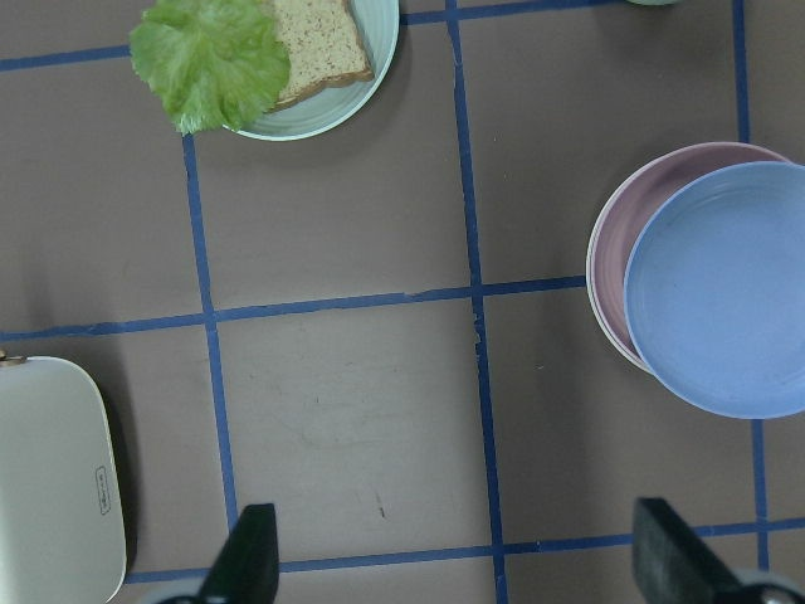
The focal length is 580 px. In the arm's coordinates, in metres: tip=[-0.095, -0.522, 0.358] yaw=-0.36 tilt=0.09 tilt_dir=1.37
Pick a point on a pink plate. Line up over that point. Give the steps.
Pink plate: pixel (644, 191)
Where the gripper would land: (429, 356)
Offset right in the picture ≈ 0.185 m
Offset up in the picture ≈ 0.140 m
Picture right, in the arm's axes = (cos(yaw), sin(yaw)) = (cos(-0.36), sin(-0.36)) = (0.936, -0.352)
Picture up, in the arm's axes = (-sin(yaw), cos(yaw)) = (0.352, 0.936)
Move = offset right × picture right + offset up × picture up = 0.185 × (0.936, -0.352) + 0.140 × (0.352, 0.936) = (0.222, 0.066) m
Goal = tip + move = (-0.095, -0.522) + (0.222, 0.066) = (0.127, -0.456) m
Length of the move = √(0.222² + 0.066²) = 0.232 m
Lined up before moving (within 0.02 m)? 0.232 ≥ 0.02, so no
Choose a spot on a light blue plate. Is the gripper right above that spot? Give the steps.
Light blue plate: pixel (713, 286)
Where the gripper would land: (429, 356)
Offset right in the picture ≈ 0.251 m
Offset up in the picture ≈ 0.059 m
Picture right, in the arm's axes = (cos(yaw), sin(yaw)) = (cos(-0.36), sin(-0.36)) = (0.936, -0.352)
Picture up, in the arm's axes = (-sin(yaw), cos(yaw)) = (0.352, 0.936)
Move = offset right × picture right + offset up × picture up = 0.251 × (0.936, -0.352) + 0.059 × (0.352, 0.936) = (0.256, -0.033) m
Goal = tip + move = (-0.095, -0.522) + (0.256, -0.033) = (0.161, -0.555) m
Length of the move = √(0.256² + (-0.033)²) = 0.258 m
Lined up (within 0.02 m)? 0.258 ≥ 0.02, so no
